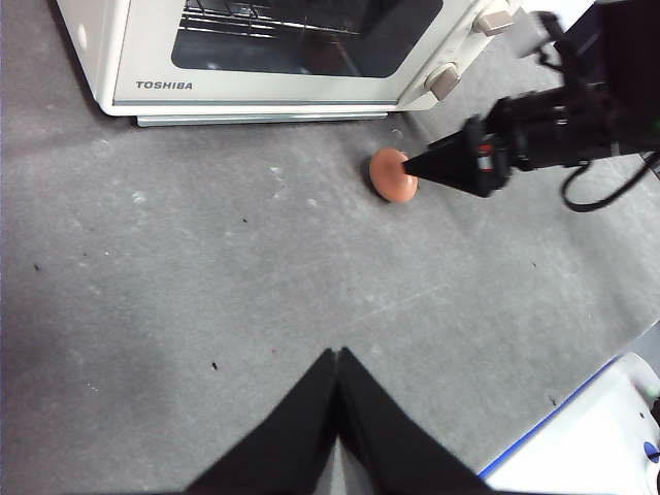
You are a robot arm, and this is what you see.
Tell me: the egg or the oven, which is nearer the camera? oven
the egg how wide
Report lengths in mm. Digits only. 34
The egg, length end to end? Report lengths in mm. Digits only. 59
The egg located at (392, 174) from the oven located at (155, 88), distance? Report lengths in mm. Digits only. 225
